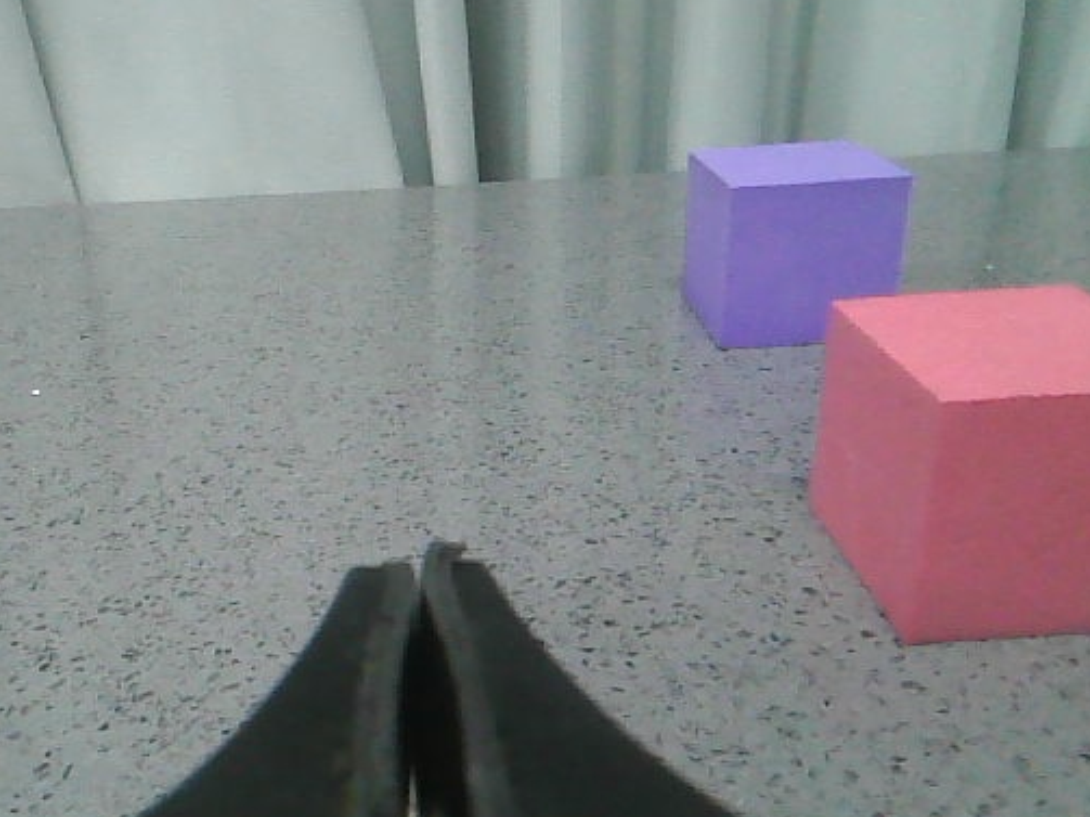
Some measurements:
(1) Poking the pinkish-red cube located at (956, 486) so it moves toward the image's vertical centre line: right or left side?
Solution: right
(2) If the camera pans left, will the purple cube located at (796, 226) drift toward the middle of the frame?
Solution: no
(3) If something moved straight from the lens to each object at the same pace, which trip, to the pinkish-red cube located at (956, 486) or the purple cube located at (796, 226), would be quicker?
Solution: the pinkish-red cube
